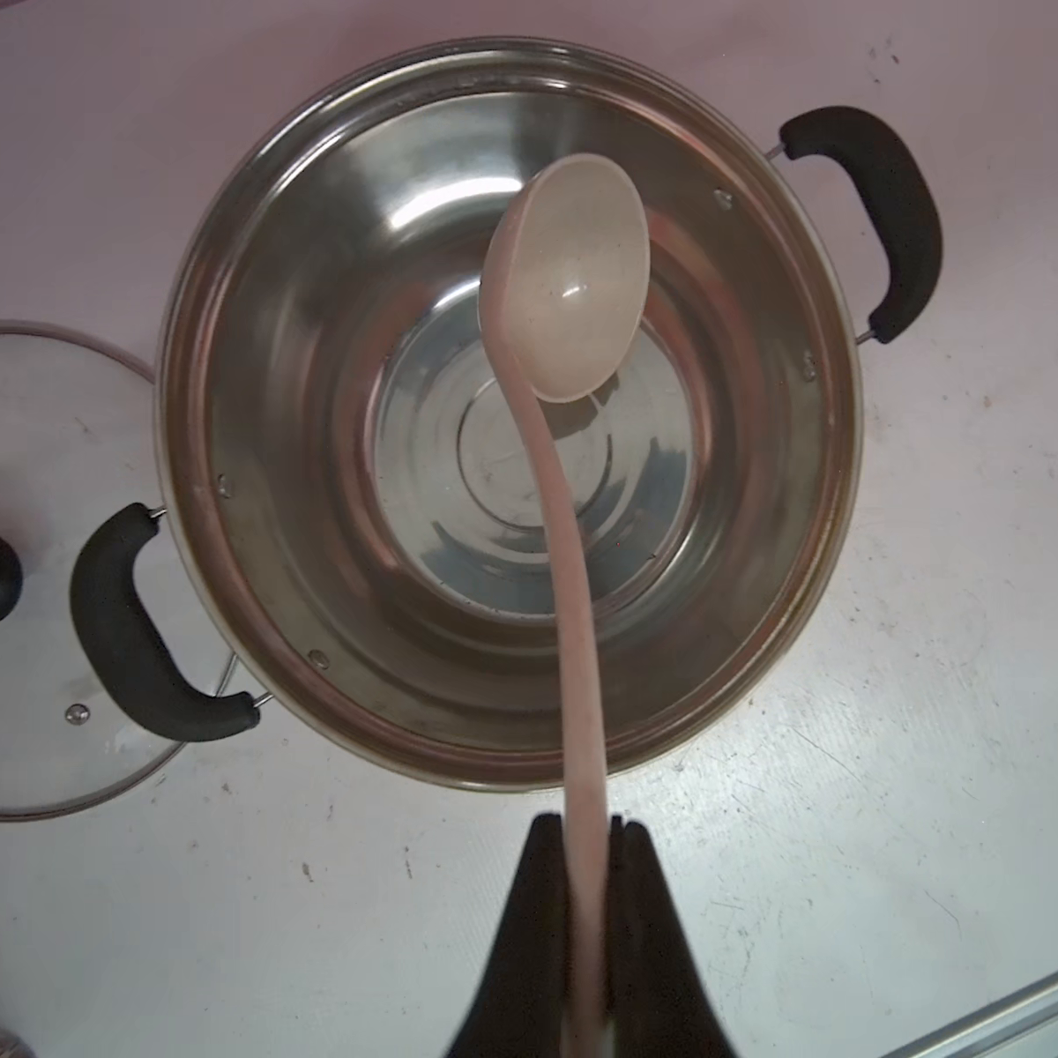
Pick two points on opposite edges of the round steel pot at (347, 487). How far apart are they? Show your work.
True size ~ 26.3 cm
Opposite edges: (157, 419), (859, 408)
Apparent size = sqrt((859 - 157)**2 + (419 - 408)**2) = 702 px
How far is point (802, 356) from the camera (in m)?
0.25
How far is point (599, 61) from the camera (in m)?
0.21
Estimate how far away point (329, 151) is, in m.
0.22
